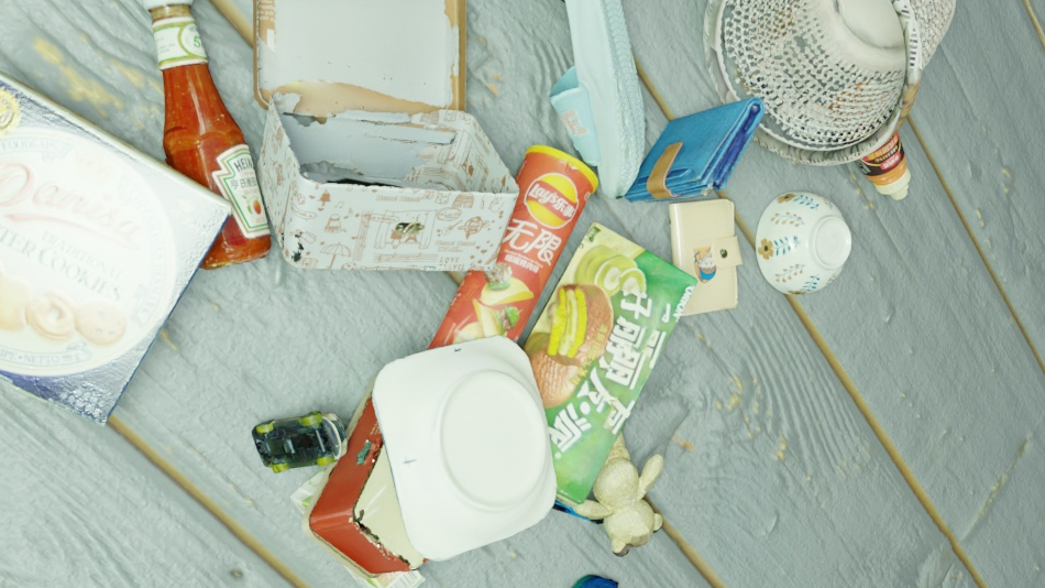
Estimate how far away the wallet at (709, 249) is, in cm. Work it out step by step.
Edge pixels: (697, 200), (712, 312)
Real size ≈ 11.6 cm
Apparent size = √((712 - 697)² + (312 - 200)²) = 113 px
Focal length ≈ 1010 px
Depth = focal length × real size / apparent size = 1010 × 11.6 / 113 = 103.7 cm
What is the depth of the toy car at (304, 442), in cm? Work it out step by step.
Edge pixels: (256, 449), (345, 432)
Real size ≈ 7.2 cm
Apparent size = √((345 - 256)² + (449 - 432)²) = 91 px
Depth = focal length × real size / apparent size = 1010 × 7.2 / 91 = 79.9 cm
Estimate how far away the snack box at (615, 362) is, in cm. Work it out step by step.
Edge pixels: (679, 269), (559, 502)
Real size ≈ 24.0 cm
Apparent size = √((679 - 559)² + (502 - 269)²) = 262 px
Depth = focal length × real size / apparent size = 1010 × 24.0 / 262 = 92.5 cm
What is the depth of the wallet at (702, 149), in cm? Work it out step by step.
Edge pixels: (625, 198), (763, 102)
Real size ≈ 15.8 cm
Apparent size = √((763 - 625)² + (198 - 102)²) = 168 px
Depth = focal length × real size / apparent size = 1010 × 15.8 / 168 = 95.0 cm
